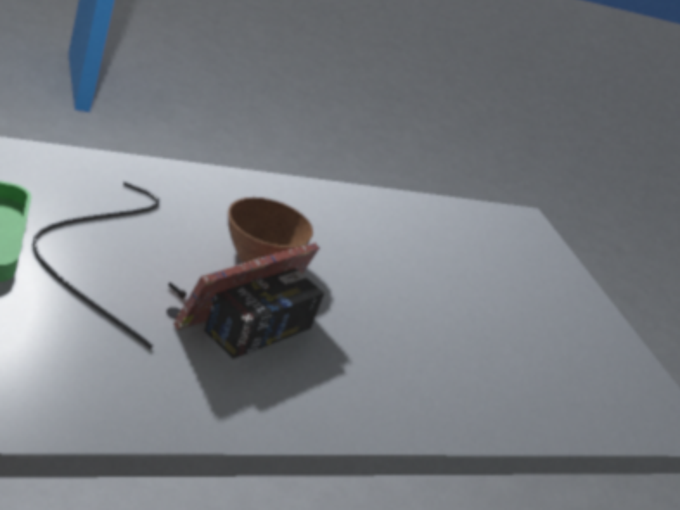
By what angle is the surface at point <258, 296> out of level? 0 degrees
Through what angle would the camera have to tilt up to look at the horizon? 31 degrees
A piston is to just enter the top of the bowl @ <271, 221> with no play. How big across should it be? 10.3 cm
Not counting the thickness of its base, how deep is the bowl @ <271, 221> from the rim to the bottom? 5.2 cm
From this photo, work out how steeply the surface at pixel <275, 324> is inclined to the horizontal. 90 degrees
